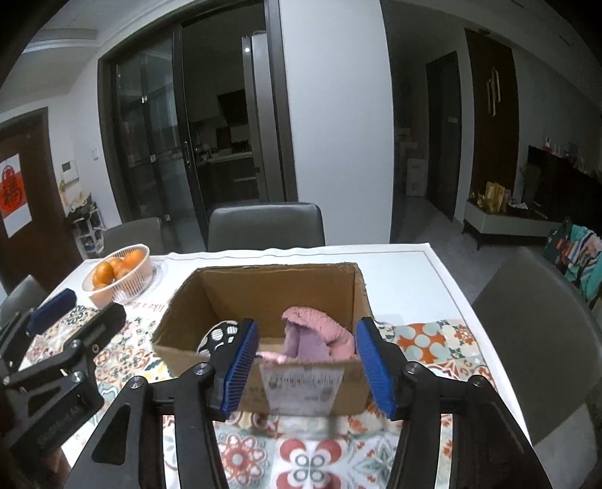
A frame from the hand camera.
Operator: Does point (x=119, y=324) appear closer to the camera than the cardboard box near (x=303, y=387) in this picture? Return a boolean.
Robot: True
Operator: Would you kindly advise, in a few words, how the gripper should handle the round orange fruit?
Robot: Grip gently to avoid bruising
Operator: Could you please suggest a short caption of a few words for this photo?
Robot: Robot grippers at a dining table
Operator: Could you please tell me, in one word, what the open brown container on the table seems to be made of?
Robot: Cardboard
